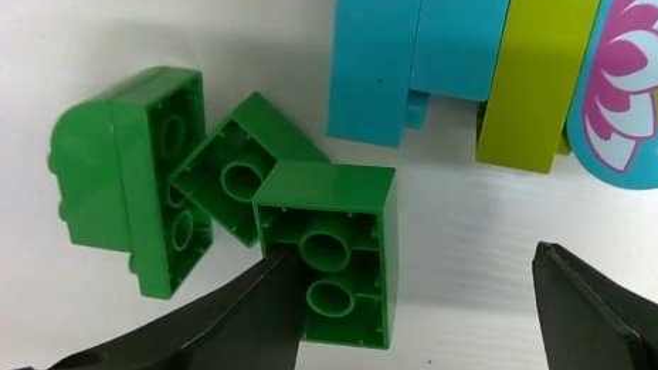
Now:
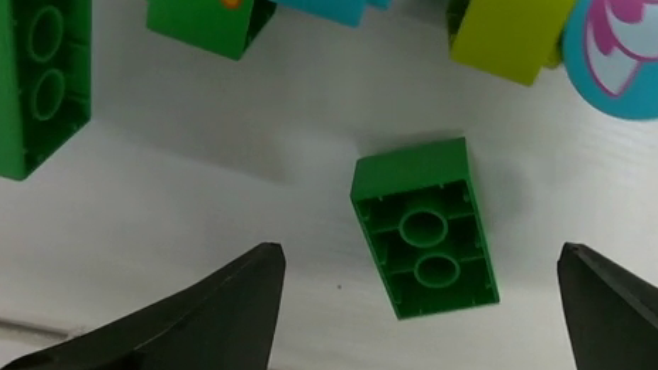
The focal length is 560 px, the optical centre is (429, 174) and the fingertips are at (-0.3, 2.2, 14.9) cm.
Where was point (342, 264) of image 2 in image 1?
[427, 340]
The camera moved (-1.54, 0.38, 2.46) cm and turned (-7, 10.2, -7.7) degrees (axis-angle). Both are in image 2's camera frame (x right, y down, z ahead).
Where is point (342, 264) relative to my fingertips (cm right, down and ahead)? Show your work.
Match in image 1: (427, 340)
Lens distortion: small
With the camera's turn undone = (427, 340) rotated by (7, -10.2, 7.7) degrees = (310, 262)
Disparity in x = 310 - 342 = -32 px
Pixels from centre = 310 - 429 = -119 px
Depth = (focal length × move right - pixels from centre × move ahead) / disparity = (560 × (-1.54) - (-119) × 2.46) / (-32) = (-862.4 - (-292.74)) / (-32) = -569.66 / (-32) = 17.8 cm
Right of the camera = (x - centre x) × depth / focal length = (342 - 429) × 17.8 / 560 = -2.8 cm
Down from the camera = (y - centre y) × depth / focal length = (264 - 174) × 17.8 / 560 = 2.9 cm
From the fingertips = (right, down, depth) - fingertips = (-2.8, 2.9, 17.8) - (-0.3, 2.2, 14.9) = (-2.5, 0.7, 2.9) cm
Is that point where the fingertips would close? no
